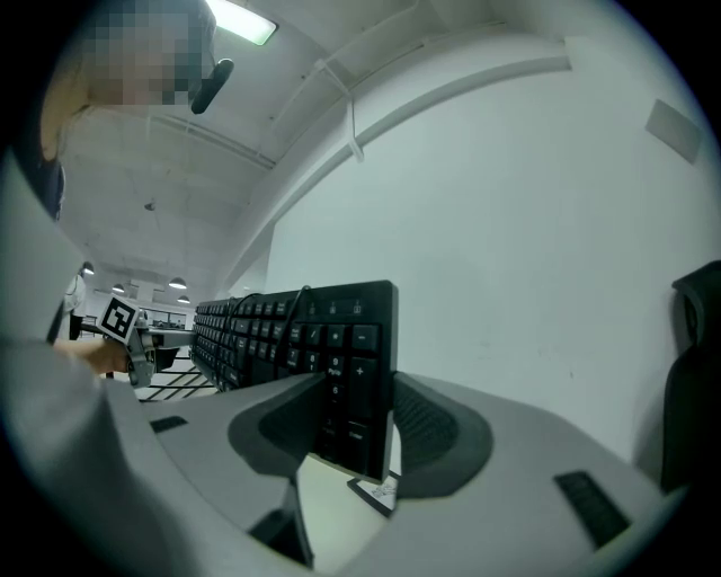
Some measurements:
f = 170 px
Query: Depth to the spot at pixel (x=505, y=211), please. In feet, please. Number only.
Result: 1.1
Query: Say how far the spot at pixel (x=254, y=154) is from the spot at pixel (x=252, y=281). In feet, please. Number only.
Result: 11.1
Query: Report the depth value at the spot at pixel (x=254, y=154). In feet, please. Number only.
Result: 5.9
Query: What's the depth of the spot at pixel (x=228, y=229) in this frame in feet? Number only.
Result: 11.8
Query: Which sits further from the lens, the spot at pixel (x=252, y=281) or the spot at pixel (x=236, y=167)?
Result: spot at pixel (x=252, y=281)
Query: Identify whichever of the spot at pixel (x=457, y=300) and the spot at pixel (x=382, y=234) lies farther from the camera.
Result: spot at pixel (x=382, y=234)
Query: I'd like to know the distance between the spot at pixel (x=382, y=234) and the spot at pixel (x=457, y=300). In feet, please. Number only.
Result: 1.1
